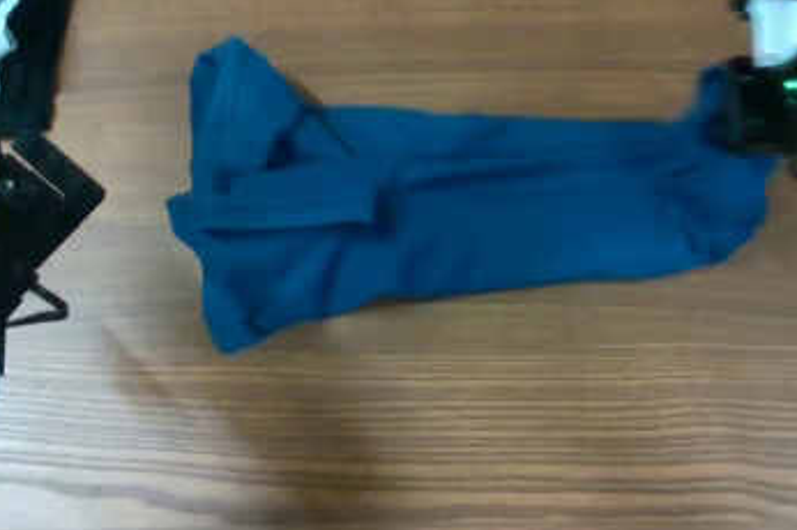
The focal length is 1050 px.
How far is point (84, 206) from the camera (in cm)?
72.7
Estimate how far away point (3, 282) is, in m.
0.566
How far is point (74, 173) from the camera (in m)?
0.721
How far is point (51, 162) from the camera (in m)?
0.716
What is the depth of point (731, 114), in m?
0.757
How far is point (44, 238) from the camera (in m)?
0.707
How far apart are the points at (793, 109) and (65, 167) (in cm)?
50.5
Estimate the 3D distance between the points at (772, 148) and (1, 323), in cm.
53.7
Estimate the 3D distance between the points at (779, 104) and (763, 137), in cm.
2.8
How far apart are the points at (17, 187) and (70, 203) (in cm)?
3.9
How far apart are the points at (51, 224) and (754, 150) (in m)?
0.499
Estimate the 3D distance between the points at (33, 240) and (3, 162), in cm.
5.5
